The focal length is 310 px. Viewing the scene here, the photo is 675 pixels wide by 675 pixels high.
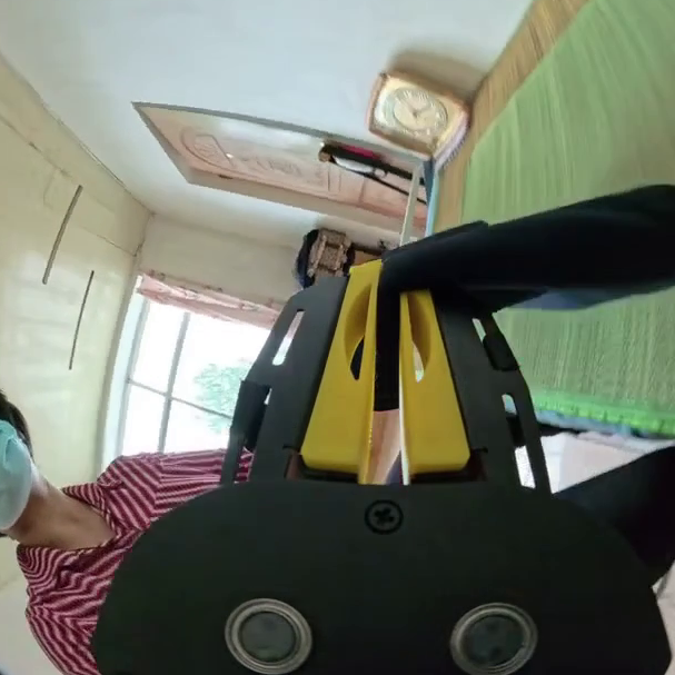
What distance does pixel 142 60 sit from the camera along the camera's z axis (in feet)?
3.961

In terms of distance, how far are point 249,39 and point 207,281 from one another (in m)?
3.533

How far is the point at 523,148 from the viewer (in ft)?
2.243

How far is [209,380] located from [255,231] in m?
2.341

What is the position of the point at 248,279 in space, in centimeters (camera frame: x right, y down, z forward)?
(-123.7, -75.6, 420.5)

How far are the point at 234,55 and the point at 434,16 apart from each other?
3.423 feet

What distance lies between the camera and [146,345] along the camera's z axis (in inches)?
185.42

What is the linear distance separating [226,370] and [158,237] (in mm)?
2235

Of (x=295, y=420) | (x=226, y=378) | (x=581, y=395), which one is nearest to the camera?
(x=295, y=420)

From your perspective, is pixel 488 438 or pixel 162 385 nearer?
pixel 488 438

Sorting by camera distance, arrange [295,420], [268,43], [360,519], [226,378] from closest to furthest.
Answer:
[360,519] → [295,420] → [268,43] → [226,378]

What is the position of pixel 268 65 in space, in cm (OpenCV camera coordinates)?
(-41.9, -135.4, 120.0)

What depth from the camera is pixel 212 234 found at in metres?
4.171

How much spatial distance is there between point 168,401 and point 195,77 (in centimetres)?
461.2

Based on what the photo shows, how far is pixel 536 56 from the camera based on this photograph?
563 mm

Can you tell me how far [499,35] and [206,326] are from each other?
190.47 inches

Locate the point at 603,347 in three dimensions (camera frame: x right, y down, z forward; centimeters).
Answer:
(41.0, 3.5, 37.9)

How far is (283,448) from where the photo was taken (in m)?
0.069

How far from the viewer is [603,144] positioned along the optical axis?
37.8cm

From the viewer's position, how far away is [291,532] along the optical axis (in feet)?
0.168

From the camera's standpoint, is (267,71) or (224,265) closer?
(267,71)

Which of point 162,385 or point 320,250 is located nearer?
point 320,250

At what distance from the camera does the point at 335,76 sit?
120.6cm
